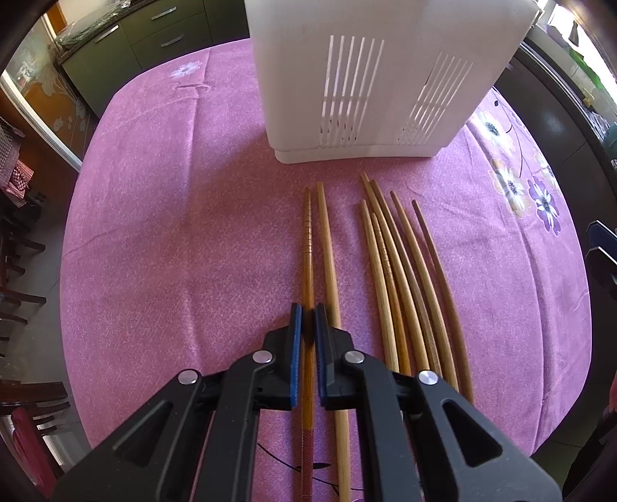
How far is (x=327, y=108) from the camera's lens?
0.106m

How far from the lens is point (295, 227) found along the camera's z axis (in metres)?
0.143

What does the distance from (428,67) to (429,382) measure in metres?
0.133

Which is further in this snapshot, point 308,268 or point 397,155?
point 397,155

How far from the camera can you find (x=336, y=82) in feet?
0.291

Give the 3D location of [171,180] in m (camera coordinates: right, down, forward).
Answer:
(-0.101, -0.054, 0.151)

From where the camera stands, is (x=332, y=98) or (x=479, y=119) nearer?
(x=332, y=98)

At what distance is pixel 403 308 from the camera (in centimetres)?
13.0

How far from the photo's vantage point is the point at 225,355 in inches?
4.75

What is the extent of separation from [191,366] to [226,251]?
0.074m

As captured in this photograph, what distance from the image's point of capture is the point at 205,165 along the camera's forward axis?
15.5 cm

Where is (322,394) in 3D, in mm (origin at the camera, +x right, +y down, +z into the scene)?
(5, 45, 66)

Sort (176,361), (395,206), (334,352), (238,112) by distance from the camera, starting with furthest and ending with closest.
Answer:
1. (238,112)
2. (395,206)
3. (176,361)
4. (334,352)

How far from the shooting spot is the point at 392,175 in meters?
0.155

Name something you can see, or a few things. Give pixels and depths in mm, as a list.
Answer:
- pink tablecloth (174, 232): 140 mm
- white utensil holder (347, 77): 86 mm
- plain pale chopstick (328, 247): 137 mm
- darker chopstick (307, 247): 137 mm

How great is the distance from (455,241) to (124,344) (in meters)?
0.240

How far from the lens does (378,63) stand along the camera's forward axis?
77 millimetres

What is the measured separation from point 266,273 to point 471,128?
24.6 centimetres
